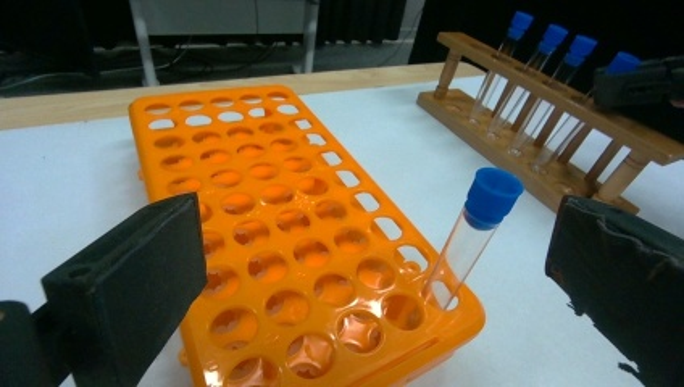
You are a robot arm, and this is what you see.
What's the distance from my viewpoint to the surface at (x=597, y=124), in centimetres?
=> 26.7 cm
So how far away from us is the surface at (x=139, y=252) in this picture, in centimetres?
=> 6.3 cm
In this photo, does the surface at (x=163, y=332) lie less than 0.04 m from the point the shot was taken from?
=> no
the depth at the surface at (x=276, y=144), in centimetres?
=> 23.9 cm
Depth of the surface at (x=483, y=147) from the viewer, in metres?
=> 0.360 m
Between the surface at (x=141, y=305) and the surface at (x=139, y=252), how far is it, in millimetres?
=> 10 mm
